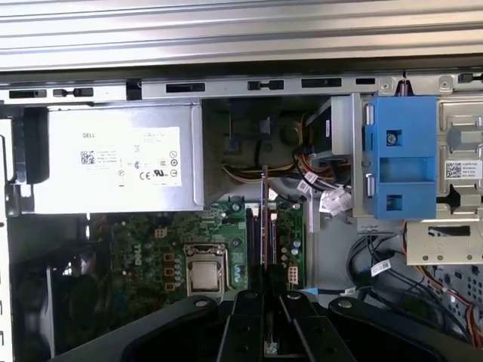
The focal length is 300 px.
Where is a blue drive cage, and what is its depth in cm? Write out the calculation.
Location: (400, 147)
Endpoints: (400, 96), (400, 218)
Size in the image = 218 − 96 = 122 px
Physical size ≈ 8.0 cm
Distance from the camera = focal length × physical size ÷ size in the image = 300 × 8.0 ÷ 122 = 19.7 cm
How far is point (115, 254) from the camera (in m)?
0.369
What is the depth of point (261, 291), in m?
0.125
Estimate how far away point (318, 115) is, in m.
0.251
